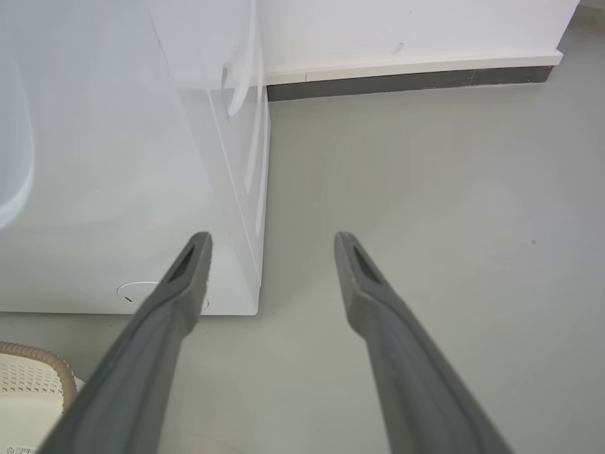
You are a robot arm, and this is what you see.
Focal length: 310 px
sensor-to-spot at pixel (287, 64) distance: 74.6 cm
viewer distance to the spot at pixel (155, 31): 13.6 cm
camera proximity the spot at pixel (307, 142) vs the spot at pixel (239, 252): The spot at pixel (239, 252)
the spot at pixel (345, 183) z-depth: 62.8 cm
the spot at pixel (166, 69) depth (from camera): 15.0 cm
